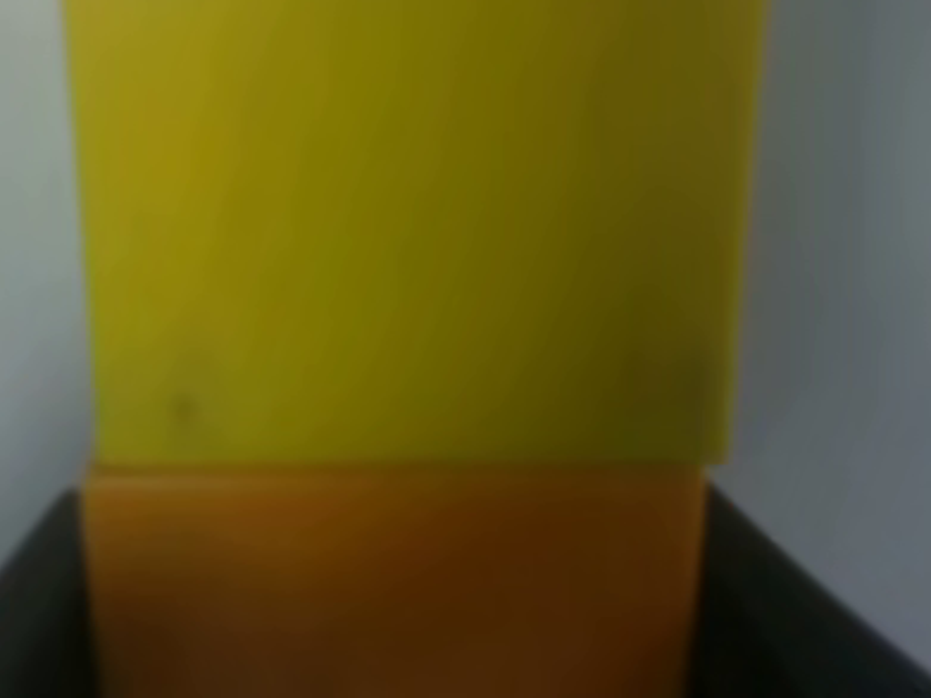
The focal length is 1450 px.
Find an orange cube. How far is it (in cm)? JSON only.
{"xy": [375, 615], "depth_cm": 10.8}
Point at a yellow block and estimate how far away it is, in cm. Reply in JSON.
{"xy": [417, 25], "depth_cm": 9.3}
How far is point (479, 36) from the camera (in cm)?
9.3
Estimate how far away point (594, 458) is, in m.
0.103
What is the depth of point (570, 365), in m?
0.102
